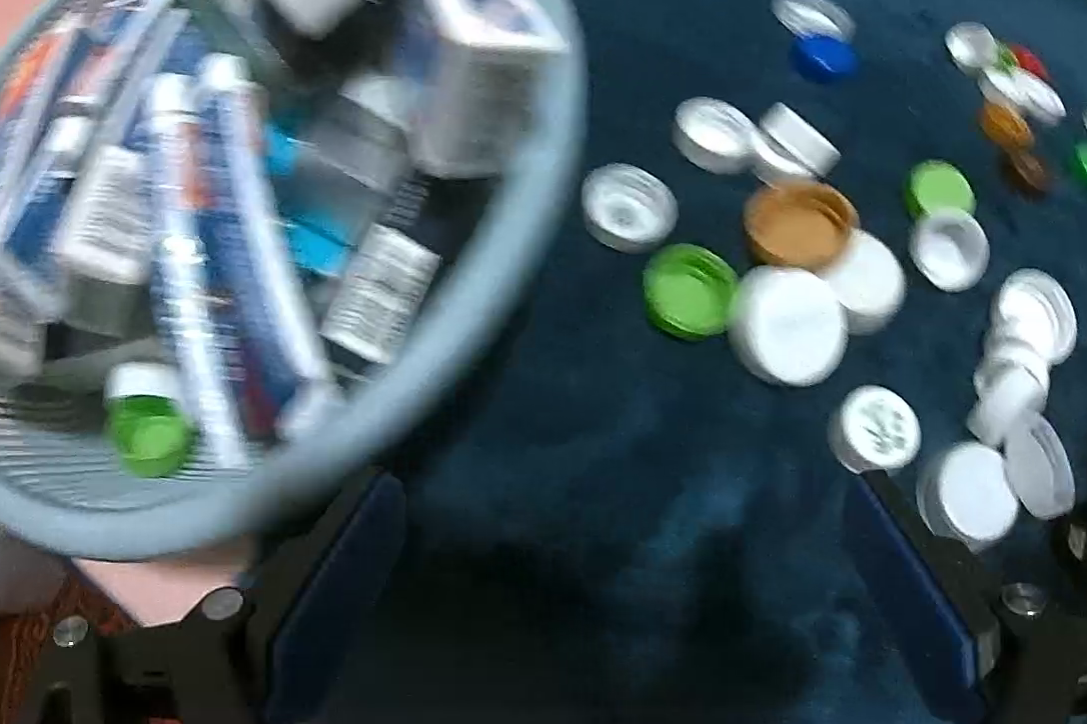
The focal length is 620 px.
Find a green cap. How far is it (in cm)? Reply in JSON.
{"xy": [690, 287], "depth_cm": 20.6}
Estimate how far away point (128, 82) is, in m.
0.11
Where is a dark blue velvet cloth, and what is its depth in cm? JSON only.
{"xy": [623, 630], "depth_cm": 16.0}
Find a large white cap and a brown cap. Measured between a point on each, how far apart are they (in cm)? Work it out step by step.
Large white cap: at (790, 336), depth ≈ 19.3 cm
Brown cap: at (801, 224), depth ≈ 21.9 cm
Offset in the image plane ≈ 4.1 cm
Depth offset = 21.9 - 19.3 = 2.6 cm
Distance = sqrt(offset in the image plane^2 + depth offset^2) = sqrt(4.1^2 + 2.6^2) = 4.9 cm
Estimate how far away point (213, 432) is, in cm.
10.2
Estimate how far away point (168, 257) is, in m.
0.10
